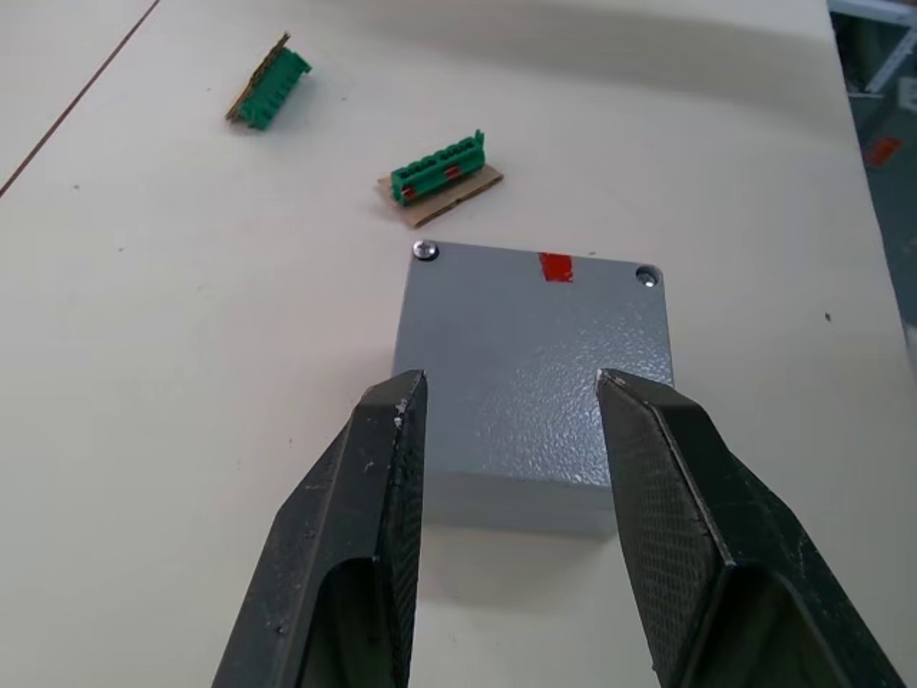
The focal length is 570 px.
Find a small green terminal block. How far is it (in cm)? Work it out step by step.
Location: (424, 178)
Endpoints: (391, 193), (483, 149)
Span in the image = √((483 - 391)² + (193 - 149)²) = 102 px
Physical span ≈ 4.4 cm
Depth = focal length · physical span / span in the image = 570 · 4.4 / 102 = 24.6 cm
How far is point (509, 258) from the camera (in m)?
0.161
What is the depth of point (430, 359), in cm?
14.5
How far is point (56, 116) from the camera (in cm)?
24.7
